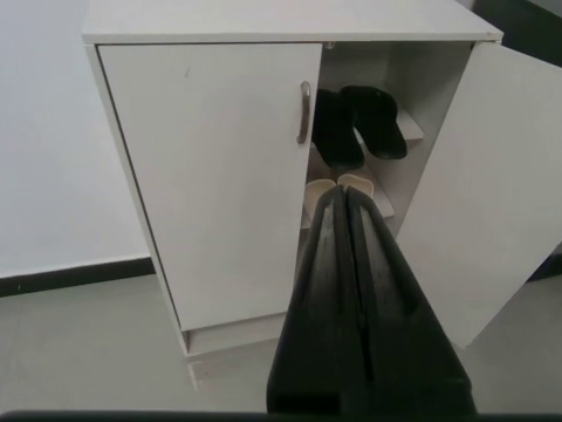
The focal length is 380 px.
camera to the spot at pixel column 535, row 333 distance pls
approximately 116 cm
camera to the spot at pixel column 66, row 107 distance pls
approximately 83 cm
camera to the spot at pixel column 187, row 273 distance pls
approximately 78 cm
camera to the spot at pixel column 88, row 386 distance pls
approximately 102 cm
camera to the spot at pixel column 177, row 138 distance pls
approximately 55 cm
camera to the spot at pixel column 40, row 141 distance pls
approximately 87 cm
